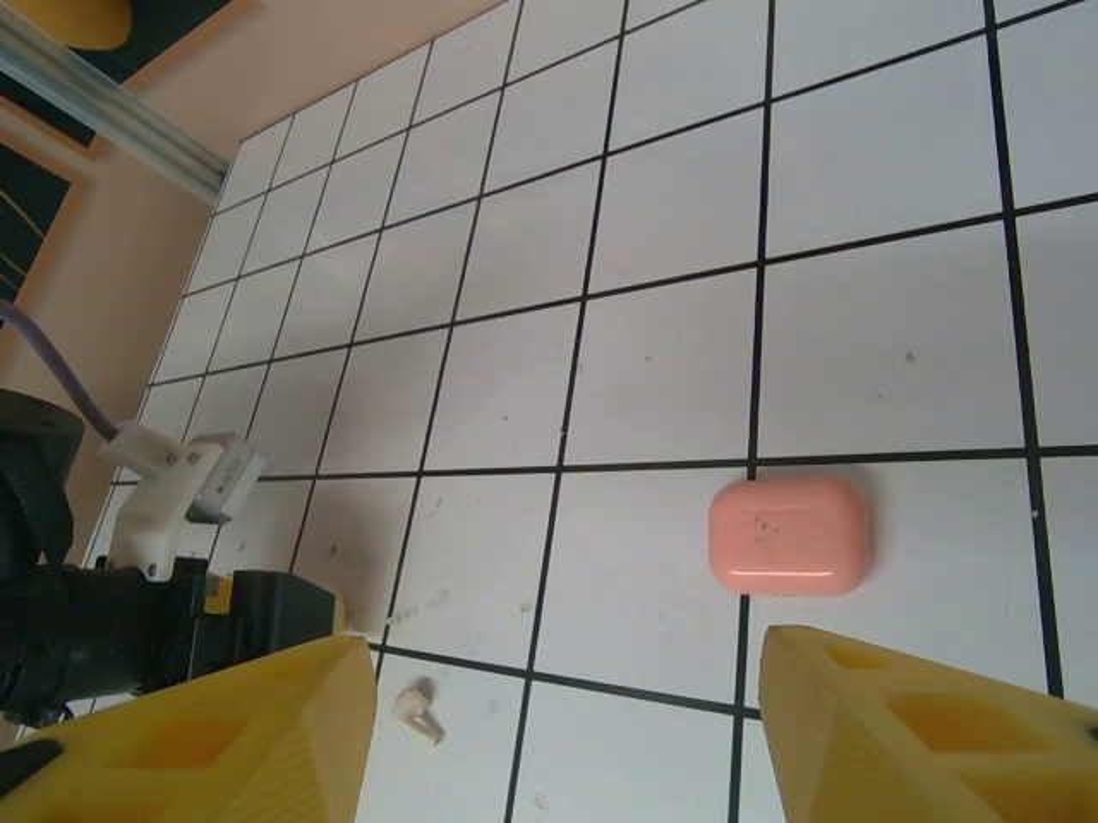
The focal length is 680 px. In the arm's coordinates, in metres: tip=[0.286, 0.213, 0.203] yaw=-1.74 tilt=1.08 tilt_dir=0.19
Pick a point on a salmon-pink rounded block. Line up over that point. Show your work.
Salmon-pink rounded block: at (790, 537)
Spot straight below the gripper: (867, 736)
Gap right in the image ≈ -0.007 m
Gap up in the image ≈ 0.067 m
Image right, in the arm's axes = (cos(yaw), sin(yaw)) = (cos(-1.74), sin(-1.74)) = (-0.168, -0.986)
Image up, in the arm's axes = (-sin(yaw), cos(yaw)) = (0.986, -0.168)
Move = gap right × image right + gap up × image up = -0.007 × (-0.168, -0.986) + 0.067 × (0.986, -0.168) = (0.067, -0.004) m
Target = tip + move = (0.286, 0.213) + (0.067, -0.004) = (0.353, 0.209) m
Length of the move = √(0.067² + (-0.004)²) = 0.067 m
Lined up already (within 0.02 m)? 0.067 ≥ 0.02, so no
